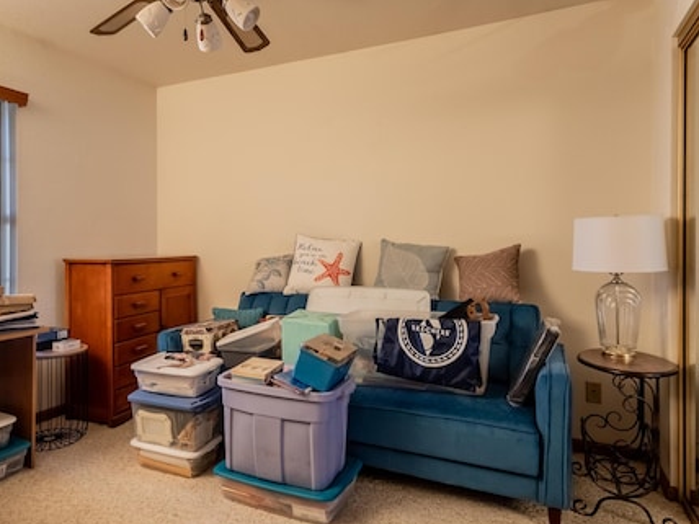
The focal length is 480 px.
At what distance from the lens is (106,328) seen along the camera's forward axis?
2.90 meters

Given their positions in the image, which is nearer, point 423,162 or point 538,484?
point 538,484

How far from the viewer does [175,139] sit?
153 inches

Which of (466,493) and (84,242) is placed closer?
(466,493)

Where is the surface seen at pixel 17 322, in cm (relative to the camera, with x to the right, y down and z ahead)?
(-167, 30, 220)

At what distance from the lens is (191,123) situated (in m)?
3.82

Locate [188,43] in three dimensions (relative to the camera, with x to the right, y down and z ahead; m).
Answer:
(-1.07, -1.45, 3.08)

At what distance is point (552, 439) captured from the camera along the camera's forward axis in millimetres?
2057

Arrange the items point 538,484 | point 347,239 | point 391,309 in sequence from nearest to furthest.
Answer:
point 538,484
point 391,309
point 347,239

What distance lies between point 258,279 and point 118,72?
6.38 ft

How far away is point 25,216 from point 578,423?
11.7 ft

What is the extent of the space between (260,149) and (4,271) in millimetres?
1947

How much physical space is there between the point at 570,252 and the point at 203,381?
2202mm

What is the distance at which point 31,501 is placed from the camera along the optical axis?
199cm

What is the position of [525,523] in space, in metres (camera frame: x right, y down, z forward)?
(0.72, 1.10, 2.13)

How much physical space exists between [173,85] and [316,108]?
132cm

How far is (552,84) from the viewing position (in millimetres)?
2998

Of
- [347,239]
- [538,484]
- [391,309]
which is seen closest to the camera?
[538,484]

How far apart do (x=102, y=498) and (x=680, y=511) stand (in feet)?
8.41

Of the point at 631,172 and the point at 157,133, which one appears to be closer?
the point at 631,172

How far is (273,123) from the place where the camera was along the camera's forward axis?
3.60m

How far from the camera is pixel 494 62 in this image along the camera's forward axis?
10.2ft

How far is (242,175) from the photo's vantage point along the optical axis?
370 cm
